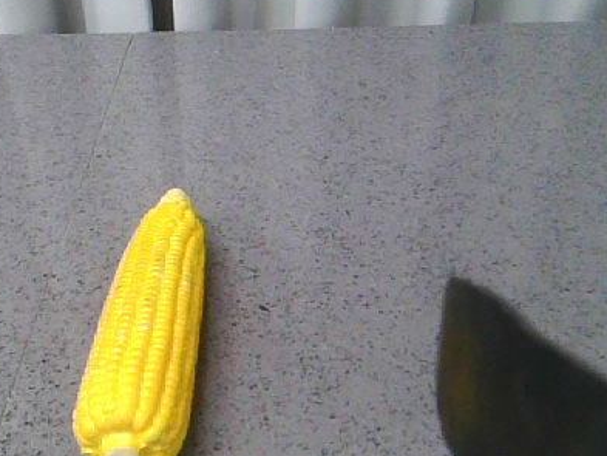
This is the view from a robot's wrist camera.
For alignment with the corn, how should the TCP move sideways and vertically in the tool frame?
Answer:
2.8 cm left, then 12.8 cm down.
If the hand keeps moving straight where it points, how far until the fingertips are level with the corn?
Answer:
16.0 cm.
